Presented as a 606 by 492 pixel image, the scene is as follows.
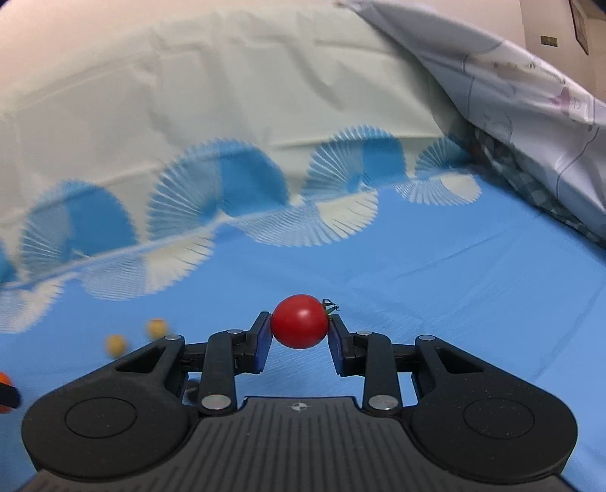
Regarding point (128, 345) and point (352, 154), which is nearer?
point (128, 345)

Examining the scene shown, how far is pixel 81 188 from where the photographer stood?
38.8 centimetres

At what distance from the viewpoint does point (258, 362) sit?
9.7 centimetres

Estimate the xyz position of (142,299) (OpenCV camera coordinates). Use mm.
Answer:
(-223, 65, 352)

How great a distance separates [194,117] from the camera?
1.418 ft

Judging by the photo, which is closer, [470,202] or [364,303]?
[364,303]

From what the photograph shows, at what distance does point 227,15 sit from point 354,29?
0.913 feet

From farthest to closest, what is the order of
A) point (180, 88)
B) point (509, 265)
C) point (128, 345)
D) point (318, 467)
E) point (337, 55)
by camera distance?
point (337, 55) > point (180, 88) > point (509, 265) > point (128, 345) > point (318, 467)

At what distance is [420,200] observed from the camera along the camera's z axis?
517 mm

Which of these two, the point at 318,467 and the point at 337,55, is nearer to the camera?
the point at 318,467

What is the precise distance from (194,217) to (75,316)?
0.276 metres

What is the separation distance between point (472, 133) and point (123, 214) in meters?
0.865

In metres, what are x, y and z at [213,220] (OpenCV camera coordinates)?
(-0.161, -0.061, 0.501)

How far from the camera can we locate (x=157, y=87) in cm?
39.0

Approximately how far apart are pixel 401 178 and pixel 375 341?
59.5 centimetres

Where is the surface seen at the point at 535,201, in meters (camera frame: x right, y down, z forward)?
(0.518, -0.115, 0.459)

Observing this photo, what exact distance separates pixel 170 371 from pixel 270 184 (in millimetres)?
471

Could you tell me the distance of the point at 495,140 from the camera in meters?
0.560

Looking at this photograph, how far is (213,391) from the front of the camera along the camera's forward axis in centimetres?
6.1

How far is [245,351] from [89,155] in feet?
1.639

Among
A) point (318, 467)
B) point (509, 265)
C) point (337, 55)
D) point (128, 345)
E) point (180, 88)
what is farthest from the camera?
point (337, 55)

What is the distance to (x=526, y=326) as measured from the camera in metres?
0.242

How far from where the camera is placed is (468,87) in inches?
19.40
